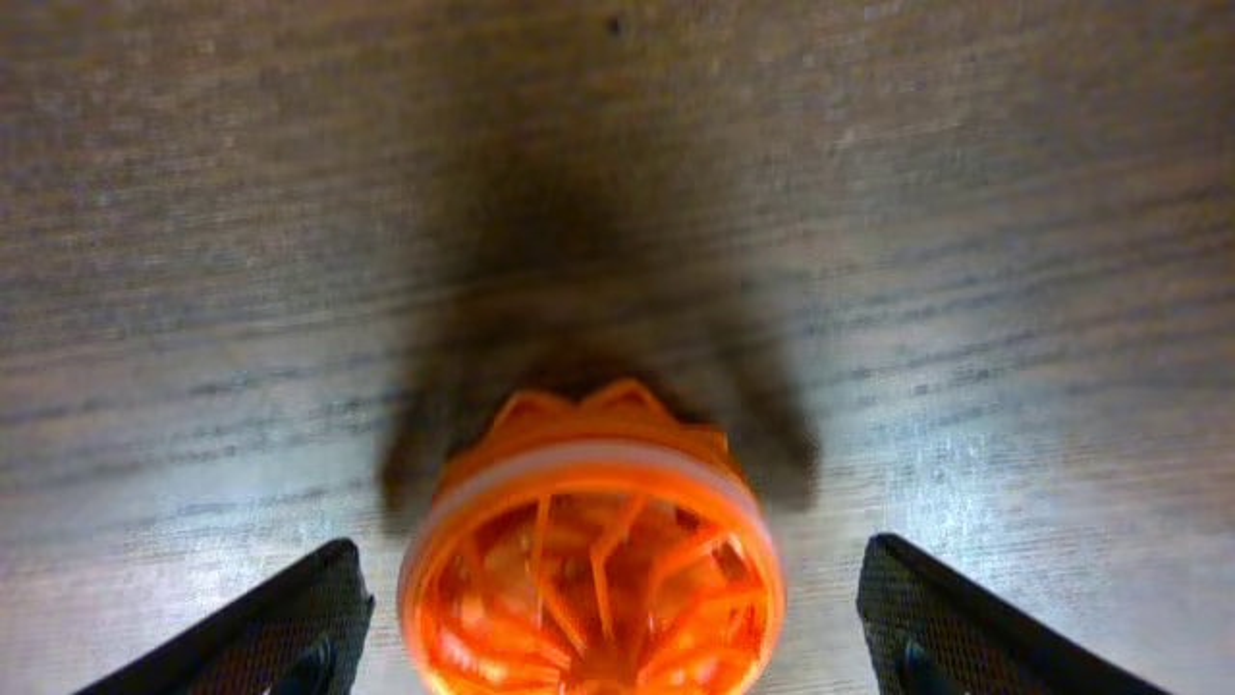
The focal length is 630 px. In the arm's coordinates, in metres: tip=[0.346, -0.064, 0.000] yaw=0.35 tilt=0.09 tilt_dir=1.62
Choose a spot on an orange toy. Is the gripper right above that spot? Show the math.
Orange toy: at (593, 580)
Spot straight below the gripper: (614, 570)
Gap right in the picture ≈ -0.004 m
Gap up in the picture ≈ 0.013 m
Picture right, in the arm's axes = (cos(yaw), sin(yaw)) = (cos(0.35), sin(0.35)) = (0.939, 0.343)
Picture up, in the arm's axes = (-sin(yaw), cos(yaw)) = (-0.343, 0.939)
Move = gap right · picture right + gap up · picture up = -0.004 · (0.939, 0.343) + 0.013 · (-0.343, 0.939) = (-0.008, 0.011) m
New position = tip + move = (0.346, -0.064) + (-0.008, 0.011) = (0.338, -0.053) m
Distance to move = √((-0.008)² + 0.011²) = 0.014 m
Lined up (within 0.02 m)? 0.014 < 0.02, so yes
